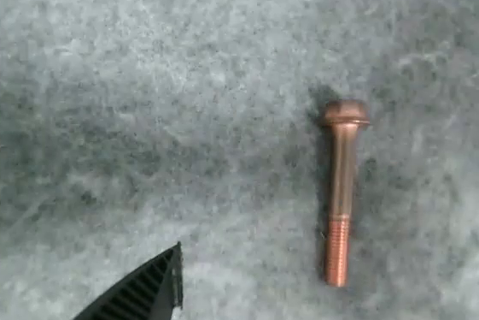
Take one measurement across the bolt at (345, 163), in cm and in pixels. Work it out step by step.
True size ≈ 7.0 cm
Edges: (345, 100), (347, 274)
Apparent size = √((347 - 345)² + (274 - 100)²) = 174 px
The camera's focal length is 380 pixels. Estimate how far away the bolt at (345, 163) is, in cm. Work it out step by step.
Depth = focal length × true size / apparent size = 380 × 7.0 / 174 = 15.3 cm
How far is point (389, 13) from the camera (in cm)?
16.9
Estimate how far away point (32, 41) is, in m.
0.138
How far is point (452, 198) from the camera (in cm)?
17.3
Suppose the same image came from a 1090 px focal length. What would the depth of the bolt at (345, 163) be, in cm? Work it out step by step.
Depth = focal length × true size / apparent size = 1090 × 7.0 / 174 = 43.9 cm
